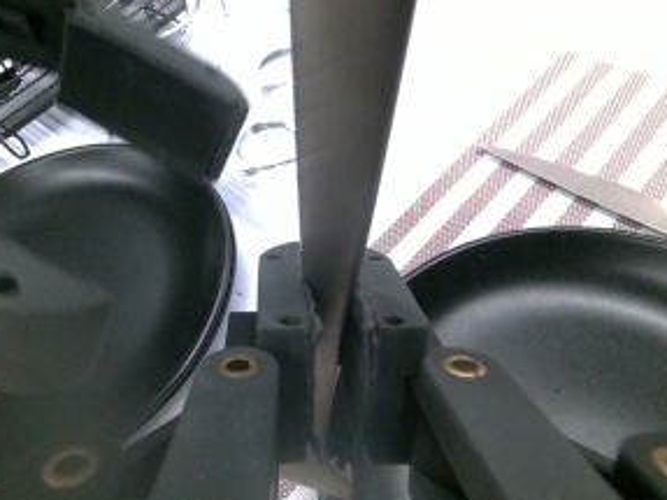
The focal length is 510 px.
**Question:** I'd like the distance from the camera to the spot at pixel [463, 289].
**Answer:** Around 24.4 centimeters.

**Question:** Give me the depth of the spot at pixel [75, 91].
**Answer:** About 10.9 centimeters.

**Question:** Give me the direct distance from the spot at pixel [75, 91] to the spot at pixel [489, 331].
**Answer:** About 19.7 centimeters, straight-line.

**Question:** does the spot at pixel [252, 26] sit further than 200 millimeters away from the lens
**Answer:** Yes.

